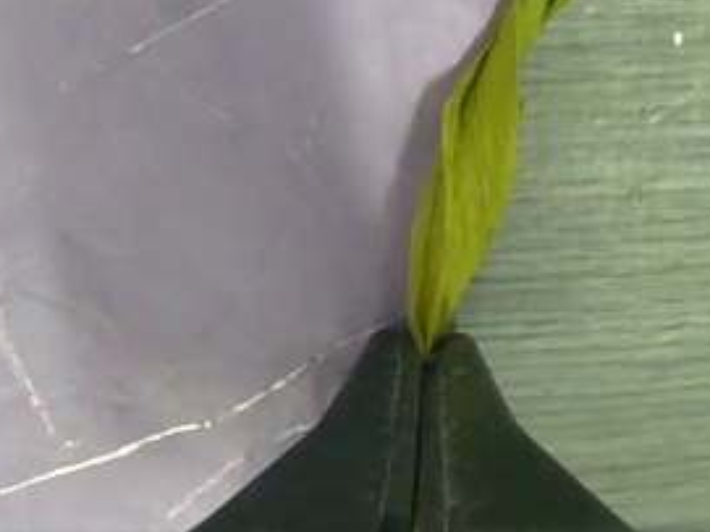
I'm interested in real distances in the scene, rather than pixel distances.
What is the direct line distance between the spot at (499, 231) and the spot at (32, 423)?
Roughly 6.5 cm.
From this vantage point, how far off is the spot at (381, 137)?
About 13.4 cm from the camera.
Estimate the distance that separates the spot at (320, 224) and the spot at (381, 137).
I get 1.3 cm.
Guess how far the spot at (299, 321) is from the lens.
It's roughly 14.5 cm from the lens.
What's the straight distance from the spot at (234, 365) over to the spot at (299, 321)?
Just about 1.1 cm.
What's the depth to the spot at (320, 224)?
It's roughly 13.9 cm from the lens.
